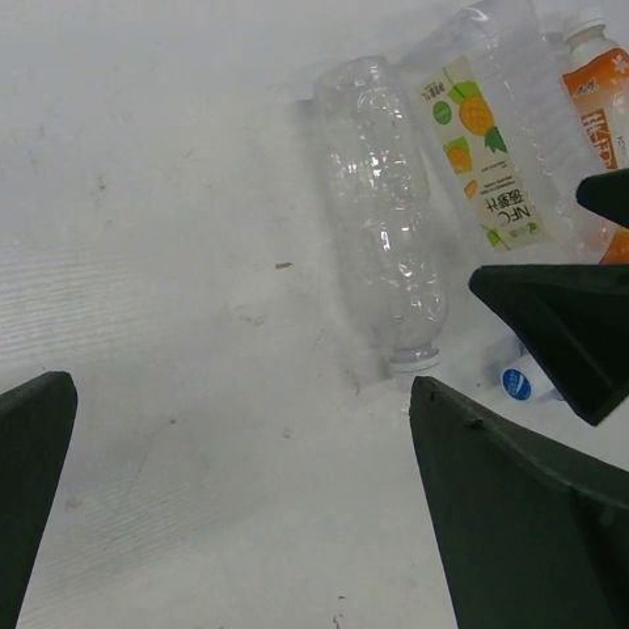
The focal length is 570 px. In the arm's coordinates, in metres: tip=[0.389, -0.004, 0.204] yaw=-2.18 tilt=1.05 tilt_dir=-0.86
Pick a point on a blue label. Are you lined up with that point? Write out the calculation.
Blue label: at (515, 385)
Going straight down, the gripper lands at: (116, 384)
Offset right in the image ≈ 0.285 m
Offset up in the image ≈ 0.001 m
Image right, in the arm's axes = (cos(yaw), sin(yaw)) = (cos(-2.18), sin(-2.18)) = (-0.572, -0.820)
Image up, in the arm's axes = (-sin(yaw), cos(yaw)) = (0.820, -0.572)
Move = offset right × image right + offset up × image up = 0.285 × (-0.572, -0.820) + 0.001 × (0.820, -0.572) = (-0.162, -0.234) m
Goal = tip + move = (0.389, -0.004) + (-0.162, -0.234) = (0.227, -0.238) m
Length of the move = √((-0.162)² + (-0.234)²) = 0.285 m
Lined up (within 0.02 m)? 0.285 ≥ 0.02, so no
